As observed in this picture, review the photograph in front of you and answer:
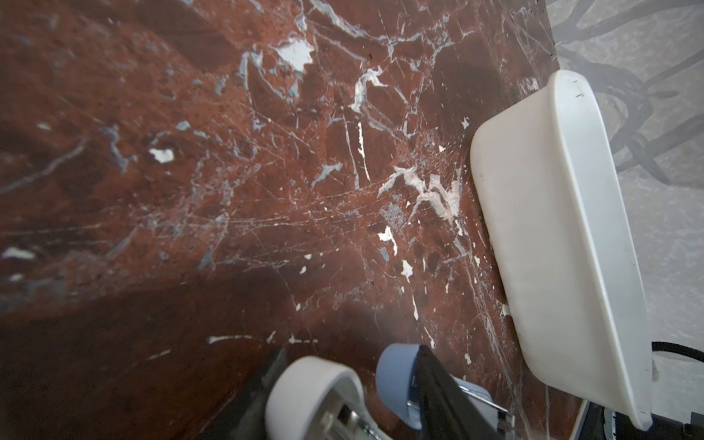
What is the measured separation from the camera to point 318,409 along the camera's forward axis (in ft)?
0.215

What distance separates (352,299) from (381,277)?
22 mm

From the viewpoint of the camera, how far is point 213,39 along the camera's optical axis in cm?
10.1

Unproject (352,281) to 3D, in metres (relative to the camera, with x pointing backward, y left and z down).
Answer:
(-0.124, -0.001, 0.029)

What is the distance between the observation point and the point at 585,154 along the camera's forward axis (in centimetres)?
25.1

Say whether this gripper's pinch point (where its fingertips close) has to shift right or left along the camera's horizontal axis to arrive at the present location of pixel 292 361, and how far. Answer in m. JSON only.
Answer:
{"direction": "left", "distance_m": 0.023}

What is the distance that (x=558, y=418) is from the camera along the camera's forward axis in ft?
0.803

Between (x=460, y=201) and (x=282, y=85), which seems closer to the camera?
(x=282, y=85)

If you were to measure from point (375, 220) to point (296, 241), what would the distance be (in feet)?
0.160

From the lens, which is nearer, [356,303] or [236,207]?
[236,207]

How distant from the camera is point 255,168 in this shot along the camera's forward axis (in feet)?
0.340

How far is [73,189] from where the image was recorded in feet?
0.236

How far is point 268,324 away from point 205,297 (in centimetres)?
2.5

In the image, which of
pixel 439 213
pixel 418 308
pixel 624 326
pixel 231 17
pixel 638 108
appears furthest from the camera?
pixel 638 108

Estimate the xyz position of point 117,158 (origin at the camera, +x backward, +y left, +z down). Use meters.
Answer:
(-0.079, 0.074, -0.018)

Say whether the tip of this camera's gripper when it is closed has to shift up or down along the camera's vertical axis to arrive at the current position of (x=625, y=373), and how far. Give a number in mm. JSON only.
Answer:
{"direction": "down", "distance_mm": 38}

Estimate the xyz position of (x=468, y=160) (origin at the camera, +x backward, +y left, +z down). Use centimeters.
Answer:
(-20.9, -10.0, -4.6)

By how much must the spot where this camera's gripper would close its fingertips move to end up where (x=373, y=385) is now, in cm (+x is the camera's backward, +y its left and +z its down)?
(-2.9, -1.2, 2.7)

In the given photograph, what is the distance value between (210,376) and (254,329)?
19mm

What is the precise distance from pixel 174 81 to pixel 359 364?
0.136 m

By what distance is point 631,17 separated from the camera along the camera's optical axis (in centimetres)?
43.4

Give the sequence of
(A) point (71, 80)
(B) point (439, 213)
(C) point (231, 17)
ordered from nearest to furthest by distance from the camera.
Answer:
(A) point (71, 80)
(C) point (231, 17)
(B) point (439, 213)

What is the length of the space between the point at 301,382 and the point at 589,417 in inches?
15.65

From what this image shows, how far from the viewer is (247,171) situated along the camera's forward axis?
102 millimetres

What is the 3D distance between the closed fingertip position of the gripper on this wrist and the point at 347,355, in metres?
0.025

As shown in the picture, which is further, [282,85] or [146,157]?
[282,85]

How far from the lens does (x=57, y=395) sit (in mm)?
65
